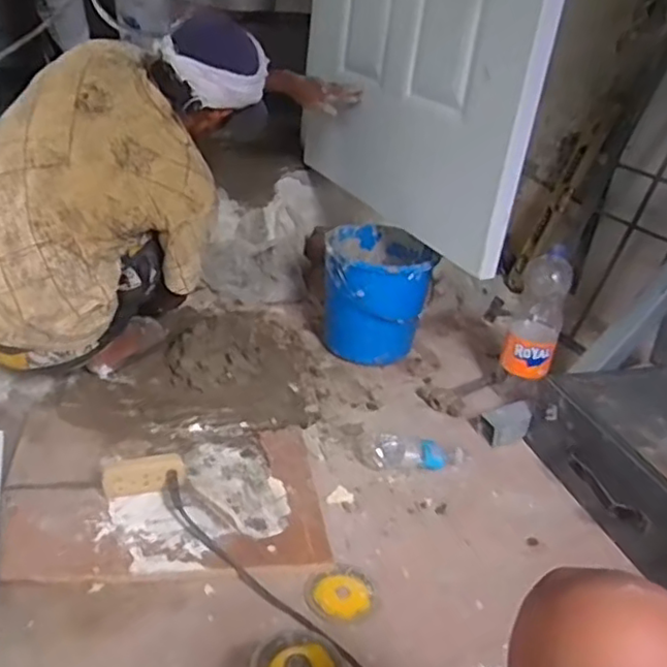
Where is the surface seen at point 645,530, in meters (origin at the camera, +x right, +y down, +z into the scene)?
(0.486, 0.306, 1.019)

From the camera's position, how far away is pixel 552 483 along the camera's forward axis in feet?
3.953

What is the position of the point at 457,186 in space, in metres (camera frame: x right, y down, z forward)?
(0.235, -0.278, 1.240)

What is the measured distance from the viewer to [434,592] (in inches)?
37.12

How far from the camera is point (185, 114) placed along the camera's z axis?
3.925ft

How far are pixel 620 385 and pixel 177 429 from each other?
0.810m

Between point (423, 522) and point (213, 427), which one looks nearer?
point (423, 522)

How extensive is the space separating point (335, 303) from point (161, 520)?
62.9cm

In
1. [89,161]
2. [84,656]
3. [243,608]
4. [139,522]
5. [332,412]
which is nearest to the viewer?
[84,656]

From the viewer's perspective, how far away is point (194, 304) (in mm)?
1667

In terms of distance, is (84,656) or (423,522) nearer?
(84,656)

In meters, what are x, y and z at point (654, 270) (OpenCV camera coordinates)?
(0.826, -0.164, 1.688)

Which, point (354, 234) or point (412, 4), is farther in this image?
point (354, 234)

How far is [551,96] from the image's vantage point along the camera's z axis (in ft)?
6.543

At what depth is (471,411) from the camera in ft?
4.368

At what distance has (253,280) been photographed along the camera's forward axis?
1.715 meters

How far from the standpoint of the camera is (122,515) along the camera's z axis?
97.8 centimetres

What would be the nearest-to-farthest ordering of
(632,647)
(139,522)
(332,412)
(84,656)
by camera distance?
(632,647) < (84,656) < (139,522) < (332,412)

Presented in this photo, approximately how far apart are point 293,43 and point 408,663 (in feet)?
7.470

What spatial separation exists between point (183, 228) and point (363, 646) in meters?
0.759

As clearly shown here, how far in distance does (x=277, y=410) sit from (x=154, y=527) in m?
0.363

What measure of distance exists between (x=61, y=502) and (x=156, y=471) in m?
0.145

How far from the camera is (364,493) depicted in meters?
1.106
